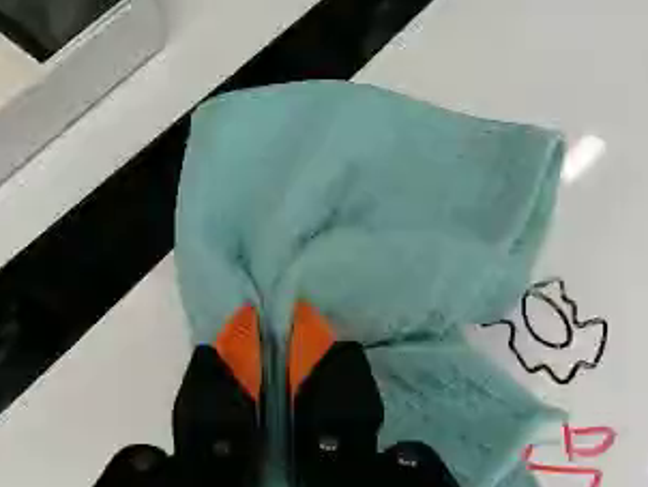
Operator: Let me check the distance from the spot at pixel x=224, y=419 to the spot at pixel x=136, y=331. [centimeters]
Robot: 11.0
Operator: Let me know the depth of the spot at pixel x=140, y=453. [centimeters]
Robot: 12.2
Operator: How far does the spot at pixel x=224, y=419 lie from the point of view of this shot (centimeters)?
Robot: 12.4
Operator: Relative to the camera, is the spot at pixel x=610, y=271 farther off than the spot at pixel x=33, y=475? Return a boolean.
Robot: true
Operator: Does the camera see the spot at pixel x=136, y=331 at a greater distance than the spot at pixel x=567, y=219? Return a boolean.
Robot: false
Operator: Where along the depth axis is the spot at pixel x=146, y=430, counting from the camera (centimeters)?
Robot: 20.4
